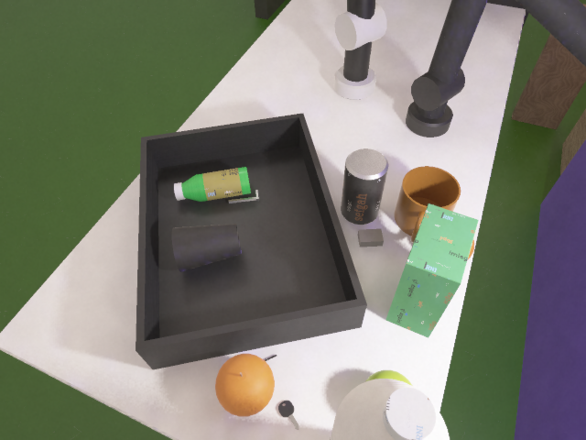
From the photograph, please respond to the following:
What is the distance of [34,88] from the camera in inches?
85.41

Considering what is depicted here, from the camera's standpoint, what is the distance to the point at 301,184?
30.94 inches

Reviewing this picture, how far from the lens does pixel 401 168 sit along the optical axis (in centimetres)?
80.9

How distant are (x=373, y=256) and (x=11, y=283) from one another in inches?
54.20

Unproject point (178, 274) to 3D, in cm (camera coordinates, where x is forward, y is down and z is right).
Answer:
(67.8, 8.7, -18.3)

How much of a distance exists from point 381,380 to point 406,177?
41.4 centimetres

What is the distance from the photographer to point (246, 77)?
996 mm

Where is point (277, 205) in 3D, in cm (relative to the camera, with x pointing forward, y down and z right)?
(75.7, -2.5, -2.7)

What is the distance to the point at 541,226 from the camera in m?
1.533

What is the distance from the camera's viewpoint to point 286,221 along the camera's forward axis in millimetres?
736

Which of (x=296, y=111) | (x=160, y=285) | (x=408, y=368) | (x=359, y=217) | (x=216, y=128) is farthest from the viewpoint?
(x=296, y=111)

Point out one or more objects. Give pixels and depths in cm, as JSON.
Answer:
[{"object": "box", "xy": [432, 269], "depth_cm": 49.0}, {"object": "key", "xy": [287, 412], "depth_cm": 55.0}]

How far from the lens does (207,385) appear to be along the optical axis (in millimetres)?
576

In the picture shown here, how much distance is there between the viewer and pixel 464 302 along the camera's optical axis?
139.9 centimetres

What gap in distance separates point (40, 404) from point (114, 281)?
0.845 meters

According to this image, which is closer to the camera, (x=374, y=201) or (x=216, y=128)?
(x=374, y=201)

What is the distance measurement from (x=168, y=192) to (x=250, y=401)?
42.5cm

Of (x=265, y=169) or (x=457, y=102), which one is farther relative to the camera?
(x=457, y=102)
